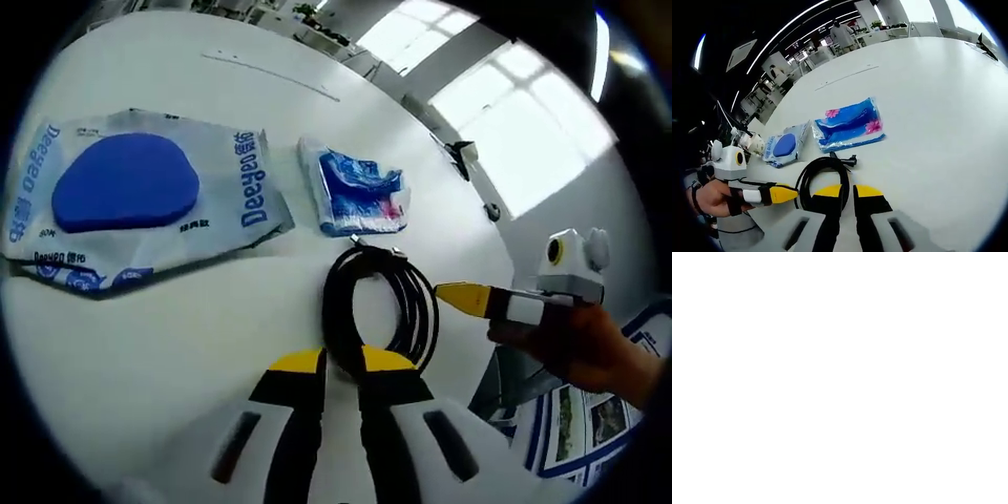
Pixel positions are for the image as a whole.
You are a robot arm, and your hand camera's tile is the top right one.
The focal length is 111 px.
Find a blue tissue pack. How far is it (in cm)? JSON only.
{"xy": [848, 126], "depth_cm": 21.0}
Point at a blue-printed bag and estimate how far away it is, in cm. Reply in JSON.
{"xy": [783, 147], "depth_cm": 28.2}
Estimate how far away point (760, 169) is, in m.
0.308
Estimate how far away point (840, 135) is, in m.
0.213
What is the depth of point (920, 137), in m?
0.141
